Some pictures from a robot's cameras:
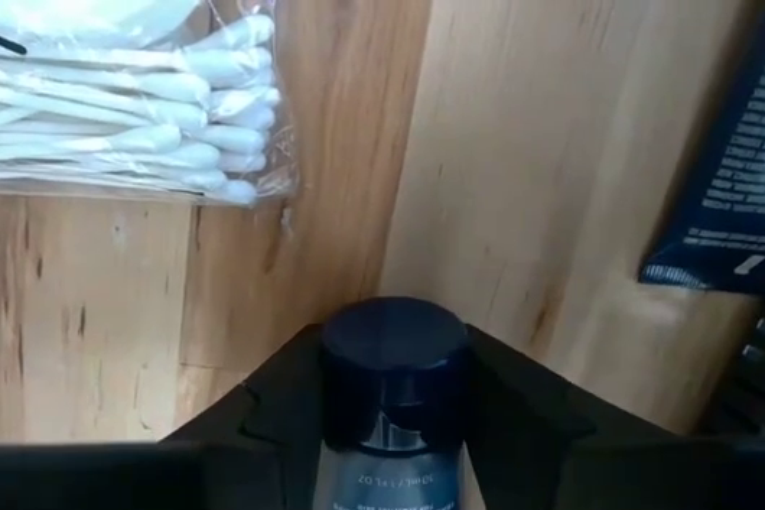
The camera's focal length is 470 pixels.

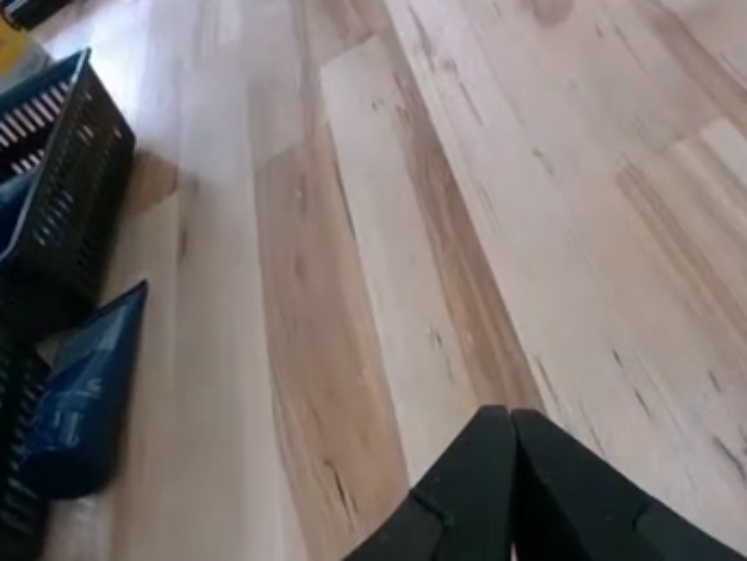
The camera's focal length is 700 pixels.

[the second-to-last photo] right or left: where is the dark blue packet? Right
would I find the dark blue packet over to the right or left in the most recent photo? Left
